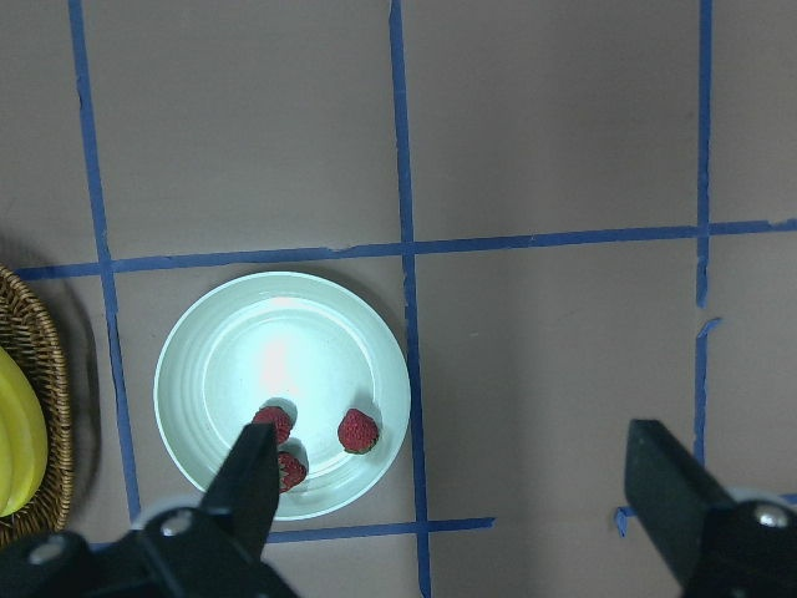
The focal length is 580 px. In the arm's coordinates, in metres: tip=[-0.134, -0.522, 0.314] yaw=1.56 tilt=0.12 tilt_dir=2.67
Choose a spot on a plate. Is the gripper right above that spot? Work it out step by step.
Plate: pixel (287, 349)
Where the gripper would land: (411, 307)
Gap right in the image ≈ -0.099 m
Gap up in the image ≈ -0.031 m
Image right, in the arm's axes = (cos(yaw), sin(yaw)) = (cos(1.56), sin(1.56)) = (0.011, 1.000)
Image up, in the arm's axes = (-sin(yaw), cos(yaw)) = (-1.000, 0.011)
Move = gap right · image right + gap up · image up = -0.099 · (0.011, 1.000) + (-0.031) · (-1.000, 0.011) = (0.030, -0.099) m
New position = tip + move = (-0.134, -0.522) + (0.030, -0.099) = (-0.104, -0.621) m
Length of the move = √(0.030² + (-0.099)²) = 0.103 m
Lined up (within 0.02 m)? 0.103 ≥ 0.02, so no
